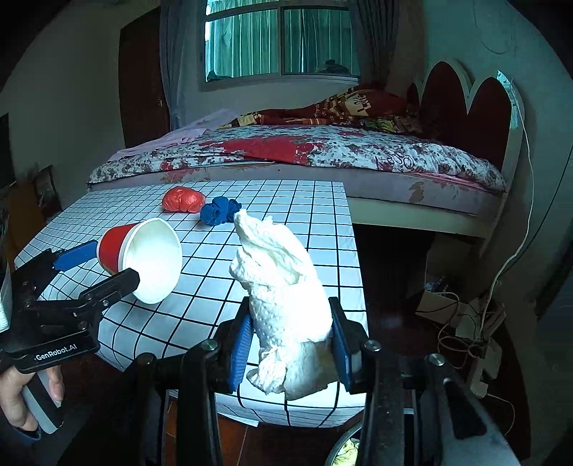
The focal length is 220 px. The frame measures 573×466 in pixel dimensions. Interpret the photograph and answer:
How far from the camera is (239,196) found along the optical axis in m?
0.506

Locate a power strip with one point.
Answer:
[478, 377]

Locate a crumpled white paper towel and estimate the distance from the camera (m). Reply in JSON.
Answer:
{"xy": [283, 279], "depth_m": 0.095}

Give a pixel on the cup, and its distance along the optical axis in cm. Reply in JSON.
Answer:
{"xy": [143, 258], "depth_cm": 15.9}

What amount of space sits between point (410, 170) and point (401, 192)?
0.077 metres

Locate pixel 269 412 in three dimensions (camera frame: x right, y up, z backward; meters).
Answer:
(-0.023, -0.196, -0.208)

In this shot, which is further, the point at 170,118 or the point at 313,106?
the point at 170,118

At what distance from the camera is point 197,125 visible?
1.441 m

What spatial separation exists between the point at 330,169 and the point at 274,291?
1.914 feet

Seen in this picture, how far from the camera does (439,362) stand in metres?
0.059

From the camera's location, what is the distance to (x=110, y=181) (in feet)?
2.358

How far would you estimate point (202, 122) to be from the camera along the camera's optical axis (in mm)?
1495

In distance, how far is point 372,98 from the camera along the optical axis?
1105mm

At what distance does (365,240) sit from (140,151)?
121.7cm

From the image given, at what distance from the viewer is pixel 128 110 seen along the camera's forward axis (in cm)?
171.1

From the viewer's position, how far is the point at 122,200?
56.8cm

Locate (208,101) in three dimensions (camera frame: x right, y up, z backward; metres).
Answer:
(-0.779, 1.421, -1.712)

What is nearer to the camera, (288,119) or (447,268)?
(447,268)

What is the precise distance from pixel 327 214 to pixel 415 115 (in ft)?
4.035
